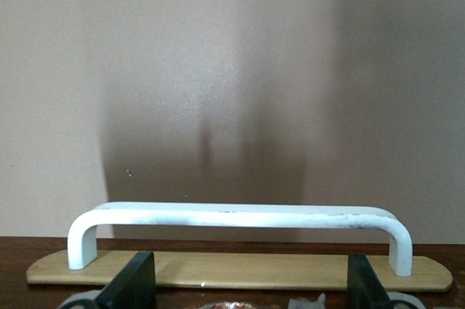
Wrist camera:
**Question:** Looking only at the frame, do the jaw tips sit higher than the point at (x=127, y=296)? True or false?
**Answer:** True.

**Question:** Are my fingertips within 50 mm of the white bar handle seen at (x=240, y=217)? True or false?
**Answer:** True.

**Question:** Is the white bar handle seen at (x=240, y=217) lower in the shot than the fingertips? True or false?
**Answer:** False.

